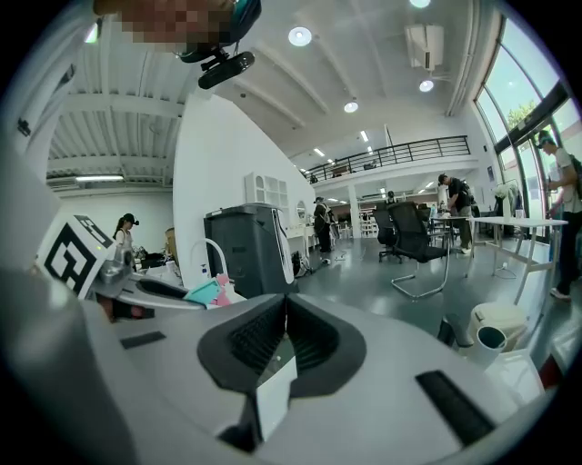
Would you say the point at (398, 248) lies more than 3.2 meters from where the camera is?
no

